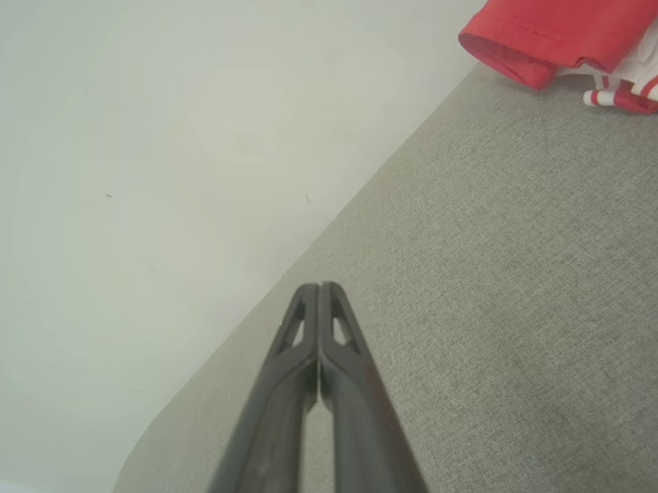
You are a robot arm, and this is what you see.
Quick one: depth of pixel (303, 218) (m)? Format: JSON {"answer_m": 0.650}
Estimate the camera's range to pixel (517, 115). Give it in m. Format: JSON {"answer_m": 0.297}
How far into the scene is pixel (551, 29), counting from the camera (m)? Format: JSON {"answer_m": 0.238}
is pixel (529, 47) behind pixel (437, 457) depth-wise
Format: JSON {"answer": true}
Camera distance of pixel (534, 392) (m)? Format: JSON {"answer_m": 0.167}
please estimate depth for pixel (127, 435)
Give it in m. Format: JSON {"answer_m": 0.866}
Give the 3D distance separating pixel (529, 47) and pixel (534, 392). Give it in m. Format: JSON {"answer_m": 0.202}
